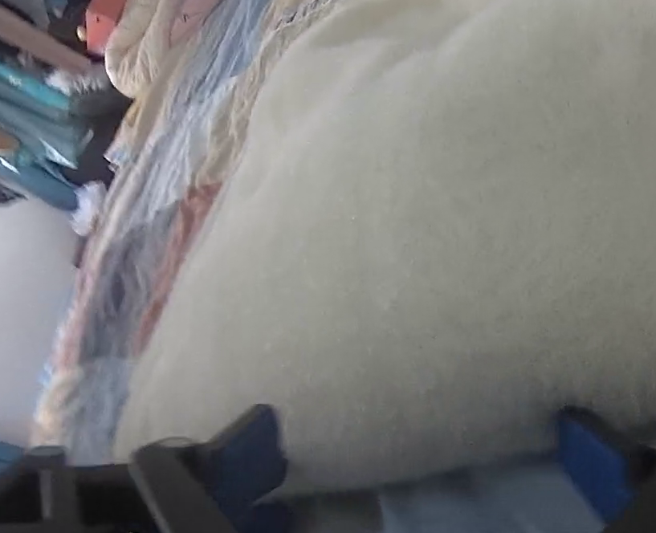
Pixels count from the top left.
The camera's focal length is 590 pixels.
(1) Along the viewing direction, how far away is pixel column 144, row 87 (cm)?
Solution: ~191.4 centimetres
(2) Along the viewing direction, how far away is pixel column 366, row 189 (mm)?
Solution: ~178 millimetres
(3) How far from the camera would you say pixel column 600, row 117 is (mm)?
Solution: ~128 millimetres
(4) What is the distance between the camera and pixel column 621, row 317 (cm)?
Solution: ~12.0 centimetres
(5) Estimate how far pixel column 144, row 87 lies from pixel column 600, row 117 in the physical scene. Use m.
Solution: ~2.004 metres
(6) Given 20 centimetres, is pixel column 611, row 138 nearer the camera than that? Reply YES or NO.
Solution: YES
